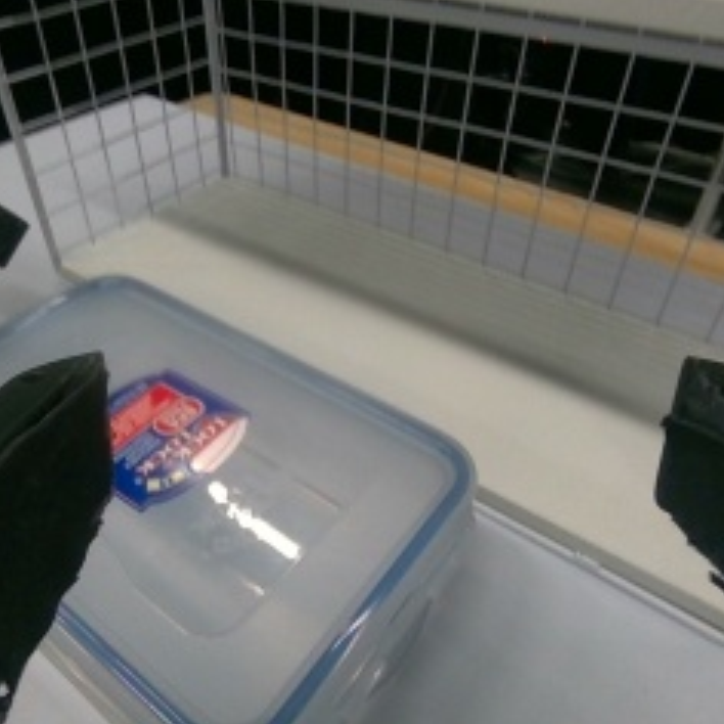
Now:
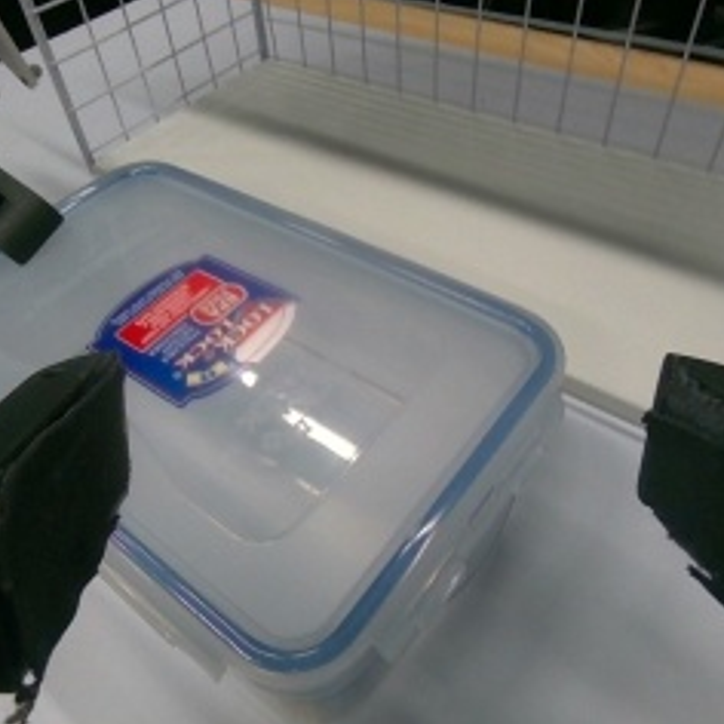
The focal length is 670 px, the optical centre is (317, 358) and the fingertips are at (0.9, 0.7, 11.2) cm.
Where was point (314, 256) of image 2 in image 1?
[263, 374]
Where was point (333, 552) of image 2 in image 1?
[272, 648]
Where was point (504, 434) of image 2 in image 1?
[424, 543]
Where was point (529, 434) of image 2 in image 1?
[444, 544]
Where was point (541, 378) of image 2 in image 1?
[457, 494]
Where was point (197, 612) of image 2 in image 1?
[148, 701]
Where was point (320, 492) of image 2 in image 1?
[264, 591]
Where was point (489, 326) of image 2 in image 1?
[413, 446]
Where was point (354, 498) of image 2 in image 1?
[293, 597]
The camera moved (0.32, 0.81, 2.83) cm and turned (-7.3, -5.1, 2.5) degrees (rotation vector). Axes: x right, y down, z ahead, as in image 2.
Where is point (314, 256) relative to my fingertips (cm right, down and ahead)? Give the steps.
Match in image 1: (263, 374)
Lens distortion: small
Without the rotation = (263, 374) rotated by (7.3, 5.1, -2.5) degrees = (322, 289)
Parallax in y = 289 - 256 = 33 px
Pixels from centre = 289 - 358 = -69 px
Depth = (focal length * move down - pixels from centre * move ahead) / parallax = (670 * 0.81 - (-69) * 2.83) / 33 = (542.7 - (-195.27)) / 33 = 737.97 / 33 = 22.4 cm
Right of the camera = (x - centre x) * depth / focal length = (314 - 317) * 22.4 / 670 = -0.1 cm
Down from the camera = (y - centre y) * depth / focal length = (256 - 358) * 22.4 / 670 = -3.4 cm
From the fingertips = (right, down, depth) - fingertips = (-0.1, -3.4, 22.4) - (0.9, 0.7, 11.2) = (-1.0, -4.1, 11.2) cm
Would the fingertips close on that exact spot? no
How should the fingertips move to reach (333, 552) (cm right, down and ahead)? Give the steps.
Match in image 1: (272, 648)
Lens distortion: small, but the shift is too small to rely on once the turn is undone
Depth ≈ 14.4 cm
Right of the camera = (x - centre x) * depth / focal length = (333 - 317) * 14.4 / 670 = 0.3 cm
Down from the camera = (y - centre y) * depth / focal length = (552 - 358) * 14.4 / 670 = 4.2 cm
From the fingertips = (right, down, depth) - fingertips = (0.3, 4.2, 14.4) - (0.9, 0.7, 11.2) = (-0.6, 3.5, 3.2) cm
Would the fingertips close on that exact spot? no
